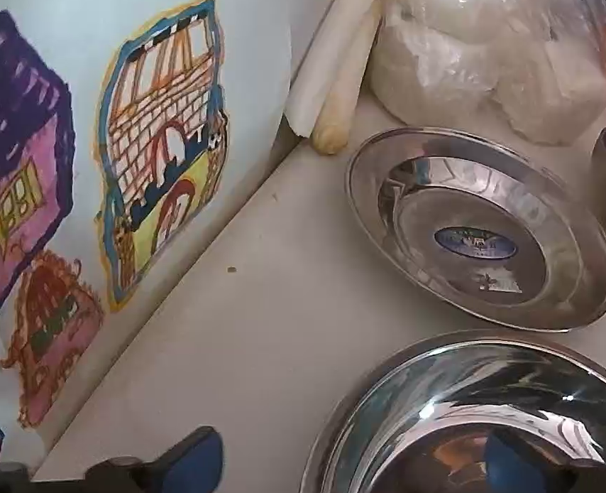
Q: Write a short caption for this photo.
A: Two shiny metal dishes rest on a pale surface beside colorful drawings of buildings.
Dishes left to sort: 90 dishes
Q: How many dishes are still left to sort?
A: There are 90 dishes left to sort.
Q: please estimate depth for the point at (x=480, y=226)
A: Approximately 29.8cm.
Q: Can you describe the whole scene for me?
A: Two shiny round metal dishes sit on a pale surface, with clear plastic-wrapped items and a pale rod-like object behind them. On the left, colorful drawings of buildings decorate a white upright surface. Dark gripper tips show along the bottom edge.
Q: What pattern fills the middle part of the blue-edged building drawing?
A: It has a brick-like pattern of reddish lines on a white background.
